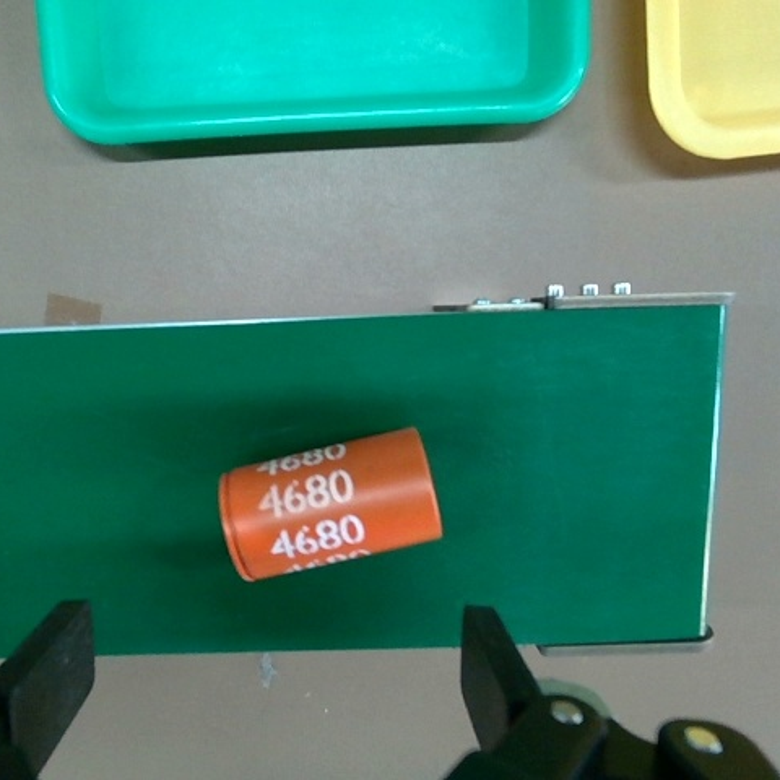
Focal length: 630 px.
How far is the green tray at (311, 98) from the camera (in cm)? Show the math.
Physical span ≈ 25.2 cm
Opposite edges: (43, 73), (585, 73)
Apparent span = 585 - 43 = 542 px
Depth = focal length * physical span / apparent span = 630 * 25.2 / 542 = 29.3 cm
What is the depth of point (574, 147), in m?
0.314
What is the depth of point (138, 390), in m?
0.265
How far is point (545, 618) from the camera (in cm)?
27.9
